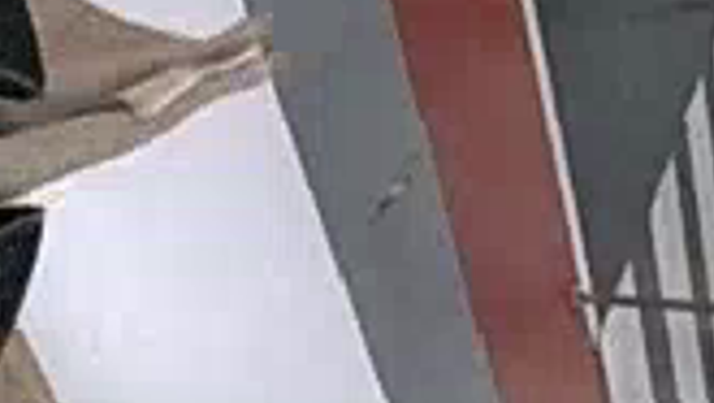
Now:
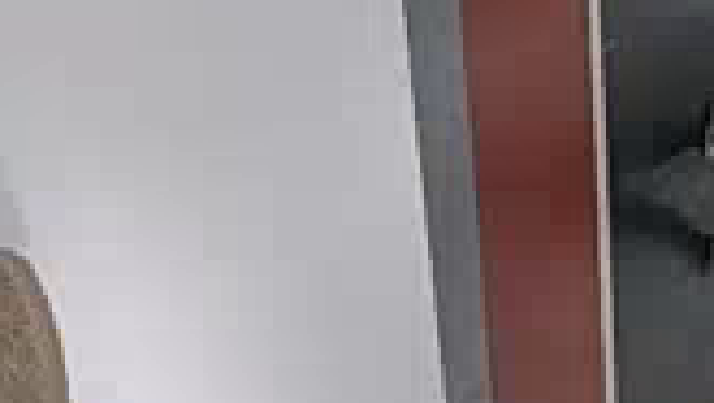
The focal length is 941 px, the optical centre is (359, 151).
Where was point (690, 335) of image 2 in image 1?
[630, 81]
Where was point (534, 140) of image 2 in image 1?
out of view
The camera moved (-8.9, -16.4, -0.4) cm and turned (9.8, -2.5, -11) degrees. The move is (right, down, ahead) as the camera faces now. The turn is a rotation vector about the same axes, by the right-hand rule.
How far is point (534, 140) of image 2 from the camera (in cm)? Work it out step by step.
Same point in image 1: out of view, so can't triangulate
Depth by eye: about 272.5 cm
